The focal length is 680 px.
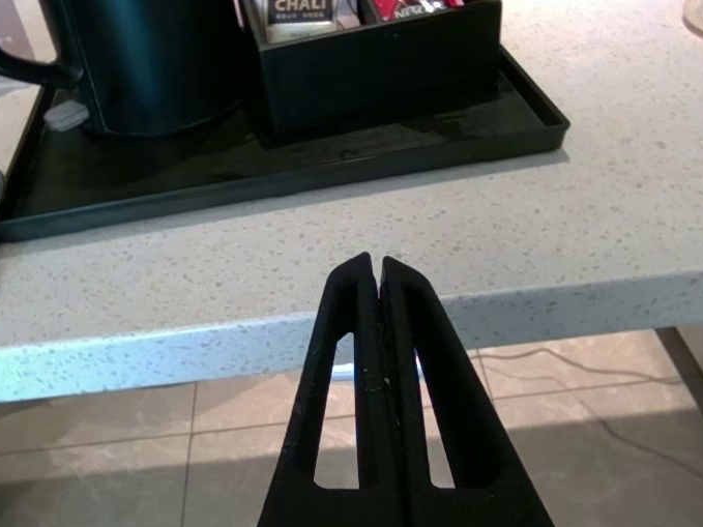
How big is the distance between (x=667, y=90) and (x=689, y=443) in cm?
98.6

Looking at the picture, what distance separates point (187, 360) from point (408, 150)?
0.19 metres

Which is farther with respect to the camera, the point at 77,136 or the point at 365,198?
the point at 77,136

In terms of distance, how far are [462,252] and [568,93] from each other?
0.618 ft

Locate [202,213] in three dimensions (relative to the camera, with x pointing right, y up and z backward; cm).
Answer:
(-9.7, 3.2, -43.0)

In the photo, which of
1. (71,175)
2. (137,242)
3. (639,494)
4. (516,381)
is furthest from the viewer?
(516,381)

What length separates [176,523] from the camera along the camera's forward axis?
1221mm

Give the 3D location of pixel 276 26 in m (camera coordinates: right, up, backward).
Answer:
(-0.055, 0.170, -0.493)

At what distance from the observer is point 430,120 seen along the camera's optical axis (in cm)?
48.6

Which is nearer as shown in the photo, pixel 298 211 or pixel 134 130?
pixel 298 211

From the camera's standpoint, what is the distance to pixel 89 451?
1.35 metres

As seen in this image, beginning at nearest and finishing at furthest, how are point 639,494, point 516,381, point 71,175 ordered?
point 71,175 → point 639,494 → point 516,381

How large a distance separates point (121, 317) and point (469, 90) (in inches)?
11.81

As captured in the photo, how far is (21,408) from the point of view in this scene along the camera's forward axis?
144.2 cm

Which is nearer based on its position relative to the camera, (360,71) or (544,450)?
(360,71)

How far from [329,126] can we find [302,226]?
11.1 cm

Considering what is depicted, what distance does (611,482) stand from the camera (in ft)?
3.99

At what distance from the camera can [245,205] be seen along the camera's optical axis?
0.43 m

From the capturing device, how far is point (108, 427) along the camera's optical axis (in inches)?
54.69

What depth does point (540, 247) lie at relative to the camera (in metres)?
0.38

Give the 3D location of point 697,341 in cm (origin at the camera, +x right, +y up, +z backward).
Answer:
(65.8, -15.0, -130.7)

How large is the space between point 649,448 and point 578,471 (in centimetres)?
14.6

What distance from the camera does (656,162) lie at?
1.410ft
